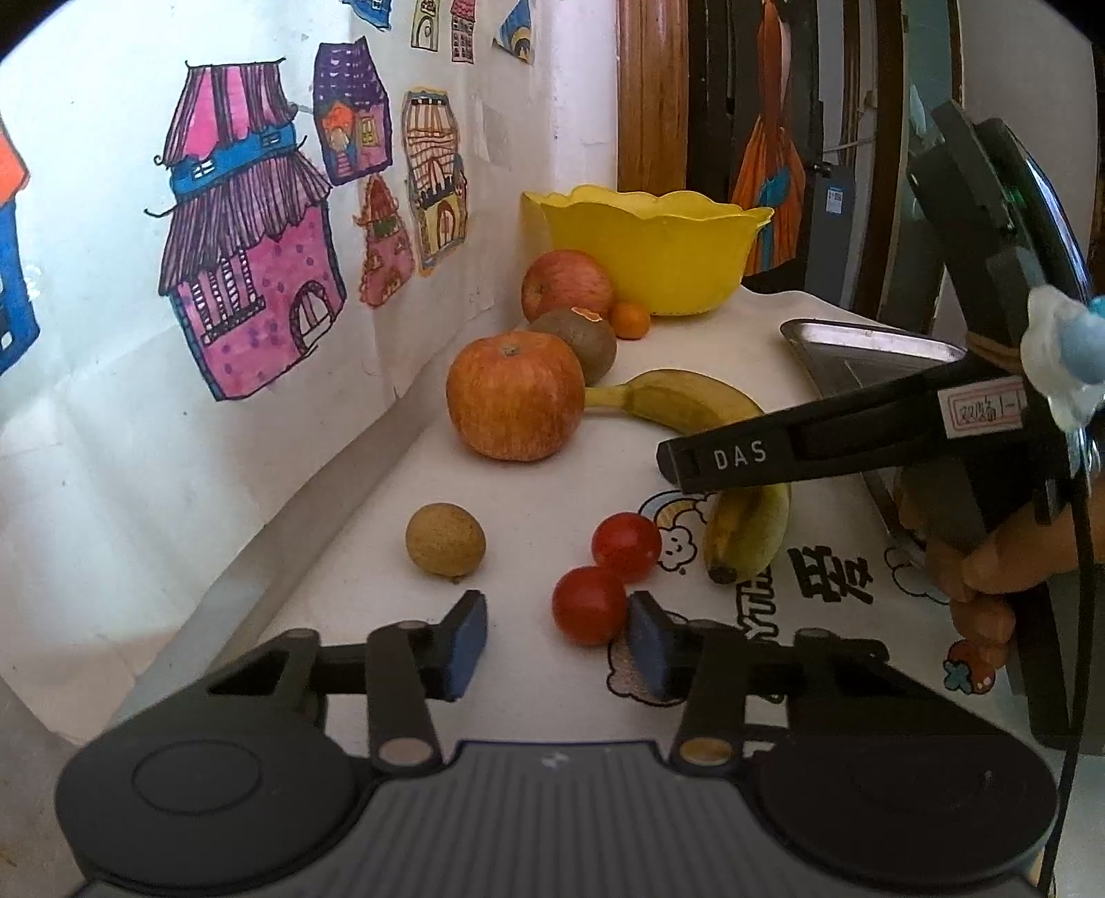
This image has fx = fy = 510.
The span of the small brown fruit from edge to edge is 1.2in.
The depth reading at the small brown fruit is 6.8in.
